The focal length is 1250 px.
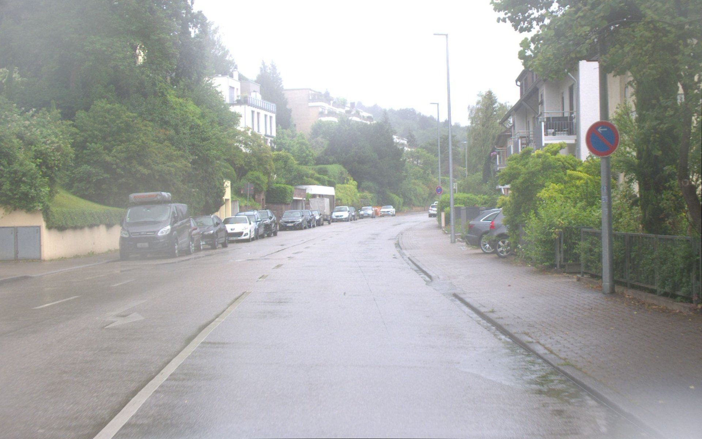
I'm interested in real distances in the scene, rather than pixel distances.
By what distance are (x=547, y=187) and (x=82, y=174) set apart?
2874 cm

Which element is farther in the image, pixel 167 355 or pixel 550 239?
pixel 550 239

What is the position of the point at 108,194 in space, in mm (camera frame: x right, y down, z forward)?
(-10543, -883, 54968)

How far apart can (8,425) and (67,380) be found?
2232 millimetres

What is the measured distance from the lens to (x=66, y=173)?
46.6 metres

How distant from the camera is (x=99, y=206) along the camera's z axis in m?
48.0

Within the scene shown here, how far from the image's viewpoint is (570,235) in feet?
87.4

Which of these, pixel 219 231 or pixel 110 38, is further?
pixel 110 38

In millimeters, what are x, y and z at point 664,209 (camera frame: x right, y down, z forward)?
(5629, -105, 22334)

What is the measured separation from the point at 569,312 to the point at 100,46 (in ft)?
143

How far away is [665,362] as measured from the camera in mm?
12065

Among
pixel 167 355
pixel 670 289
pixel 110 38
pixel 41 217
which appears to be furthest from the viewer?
pixel 110 38

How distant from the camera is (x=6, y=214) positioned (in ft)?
135

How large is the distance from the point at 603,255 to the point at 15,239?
2407cm

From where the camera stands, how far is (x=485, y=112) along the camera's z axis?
20.8 m

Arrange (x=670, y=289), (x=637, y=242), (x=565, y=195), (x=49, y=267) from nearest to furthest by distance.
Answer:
(x=670, y=289) → (x=637, y=242) → (x=565, y=195) → (x=49, y=267)

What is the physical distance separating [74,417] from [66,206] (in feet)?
115

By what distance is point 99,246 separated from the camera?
47.3 m

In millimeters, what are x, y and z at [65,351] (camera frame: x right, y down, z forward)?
(-3031, 1445, 13389)

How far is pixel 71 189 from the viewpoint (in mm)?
47685

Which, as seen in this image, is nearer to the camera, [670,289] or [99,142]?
[670,289]

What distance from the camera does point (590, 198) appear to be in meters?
28.3

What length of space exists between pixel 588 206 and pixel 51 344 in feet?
51.8
